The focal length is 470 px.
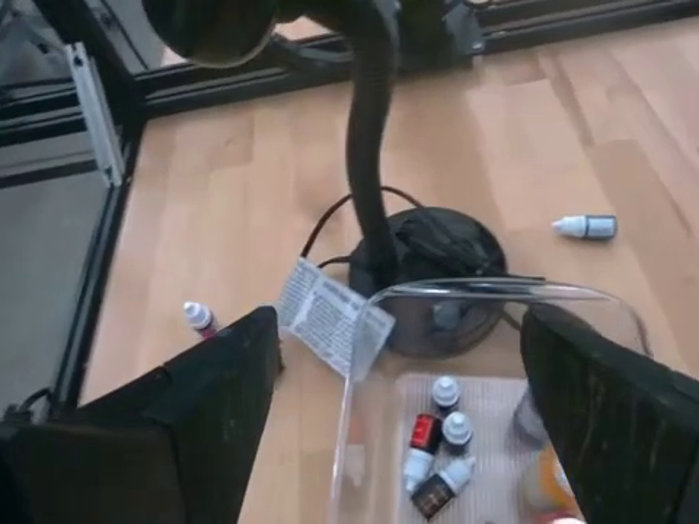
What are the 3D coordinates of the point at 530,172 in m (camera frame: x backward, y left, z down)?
(-0.445, -0.172, -0.085)

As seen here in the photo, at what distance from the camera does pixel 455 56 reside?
53.2 centimetres

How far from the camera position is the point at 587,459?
0.266 ft

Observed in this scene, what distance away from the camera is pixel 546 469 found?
0.24m

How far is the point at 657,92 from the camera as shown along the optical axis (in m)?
0.47

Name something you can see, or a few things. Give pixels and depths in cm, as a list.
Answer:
- printed tag (326, 316): 36.0 cm
- lamp (370, 139): 27.2 cm

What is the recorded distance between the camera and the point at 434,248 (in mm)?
363

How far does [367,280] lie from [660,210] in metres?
0.26

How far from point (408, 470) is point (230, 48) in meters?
0.27

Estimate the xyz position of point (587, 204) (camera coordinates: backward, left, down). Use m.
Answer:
(-0.415, -0.211, -0.051)

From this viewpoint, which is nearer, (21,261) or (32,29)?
(21,261)

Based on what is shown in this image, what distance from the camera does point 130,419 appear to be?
0.06 meters

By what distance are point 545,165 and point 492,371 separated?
0.21 metres

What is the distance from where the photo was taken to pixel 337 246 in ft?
1.43

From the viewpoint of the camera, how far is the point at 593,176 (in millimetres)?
430

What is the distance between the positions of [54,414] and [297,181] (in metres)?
0.30

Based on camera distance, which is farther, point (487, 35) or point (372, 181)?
point (487, 35)

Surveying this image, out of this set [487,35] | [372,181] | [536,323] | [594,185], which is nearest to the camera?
[536,323]
